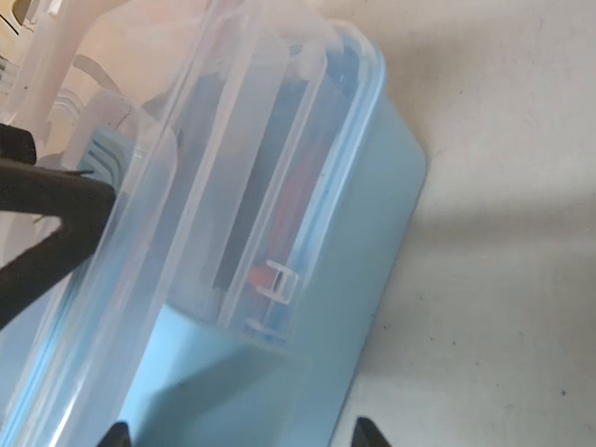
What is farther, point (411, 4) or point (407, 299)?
point (411, 4)

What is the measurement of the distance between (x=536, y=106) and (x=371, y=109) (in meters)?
0.079

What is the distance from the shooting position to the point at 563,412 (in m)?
0.148

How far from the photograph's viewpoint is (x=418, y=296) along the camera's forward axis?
18.4 centimetres

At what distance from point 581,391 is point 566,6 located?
0.473 feet

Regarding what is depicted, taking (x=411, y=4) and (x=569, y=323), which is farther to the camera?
(x=411, y=4)

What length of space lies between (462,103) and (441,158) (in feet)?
0.086

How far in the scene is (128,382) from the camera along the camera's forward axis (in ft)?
0.344

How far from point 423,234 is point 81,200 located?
0.474 ft

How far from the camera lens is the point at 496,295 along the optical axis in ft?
0.556

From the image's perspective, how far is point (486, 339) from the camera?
166 mm

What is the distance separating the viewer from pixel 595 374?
0.485 ft

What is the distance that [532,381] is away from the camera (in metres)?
0.155

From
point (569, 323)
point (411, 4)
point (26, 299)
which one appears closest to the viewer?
point (26, 299)

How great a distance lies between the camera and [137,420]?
0.326 feet

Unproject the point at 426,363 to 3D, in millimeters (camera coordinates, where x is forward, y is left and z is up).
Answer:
(174, -49, -52)

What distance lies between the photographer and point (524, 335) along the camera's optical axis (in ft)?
0.528

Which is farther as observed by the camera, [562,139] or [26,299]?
[562,139]

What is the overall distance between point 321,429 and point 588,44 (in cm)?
18.0

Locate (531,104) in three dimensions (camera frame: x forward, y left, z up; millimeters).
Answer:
(186, -93, 46)

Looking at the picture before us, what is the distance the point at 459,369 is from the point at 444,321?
0.057 ft

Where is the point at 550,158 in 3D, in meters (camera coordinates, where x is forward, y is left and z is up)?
(0.175, -0.094, 0.023)

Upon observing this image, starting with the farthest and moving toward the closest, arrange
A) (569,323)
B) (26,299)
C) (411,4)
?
1. (411,4)
2. (569,323)
3. (26,299)
